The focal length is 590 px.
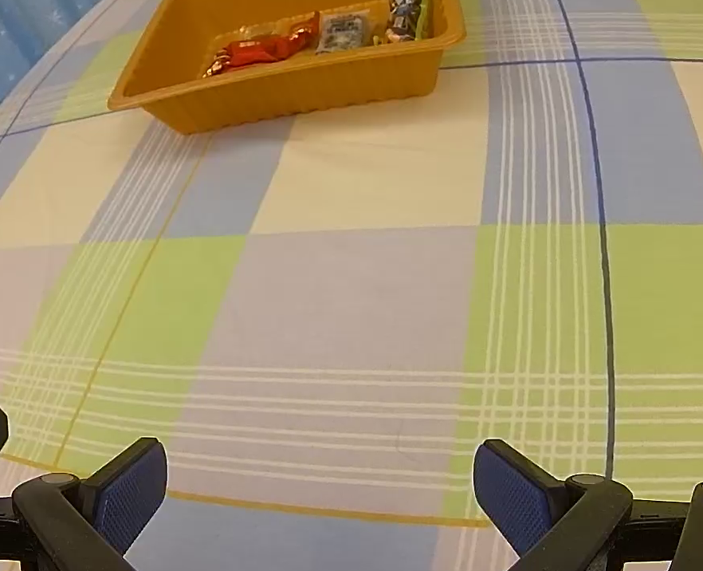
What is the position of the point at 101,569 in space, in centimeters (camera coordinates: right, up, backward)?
(-3.1, -3.6, -6.4)

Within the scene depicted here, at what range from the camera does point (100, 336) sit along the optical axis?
36.2 centimetres

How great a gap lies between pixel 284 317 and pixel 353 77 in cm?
18.8

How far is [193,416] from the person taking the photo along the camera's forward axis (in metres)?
0.309

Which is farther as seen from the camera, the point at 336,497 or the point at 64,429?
the point at 64,429

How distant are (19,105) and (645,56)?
0.676 m

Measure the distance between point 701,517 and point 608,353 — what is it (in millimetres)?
215

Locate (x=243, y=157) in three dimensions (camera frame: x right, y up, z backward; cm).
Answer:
(-8.1, 9.7, -44.0)

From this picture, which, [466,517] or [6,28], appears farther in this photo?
[6,28]

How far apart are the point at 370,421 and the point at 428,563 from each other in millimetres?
76

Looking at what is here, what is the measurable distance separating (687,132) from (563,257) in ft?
0.487

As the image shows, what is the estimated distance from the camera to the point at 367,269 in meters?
0.345

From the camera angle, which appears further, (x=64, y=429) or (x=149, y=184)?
(x=149, y=184)

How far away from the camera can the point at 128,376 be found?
1.105ft

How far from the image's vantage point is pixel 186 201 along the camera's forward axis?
16.75 inches

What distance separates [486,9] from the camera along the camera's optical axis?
1.640ft

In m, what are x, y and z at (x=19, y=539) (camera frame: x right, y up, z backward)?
(-0.052, -0.040, -0.077)

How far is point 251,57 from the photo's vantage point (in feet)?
1.571

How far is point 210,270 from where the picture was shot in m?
0.374

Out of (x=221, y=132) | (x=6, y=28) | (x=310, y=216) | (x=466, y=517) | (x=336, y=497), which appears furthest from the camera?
(x=6, y=28)

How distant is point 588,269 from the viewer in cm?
30.9

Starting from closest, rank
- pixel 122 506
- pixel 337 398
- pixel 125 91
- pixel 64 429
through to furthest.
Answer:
pixel 122 506, pixel 337 398, pixel 64 429, pixel 125 91

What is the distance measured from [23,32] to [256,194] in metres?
1.031
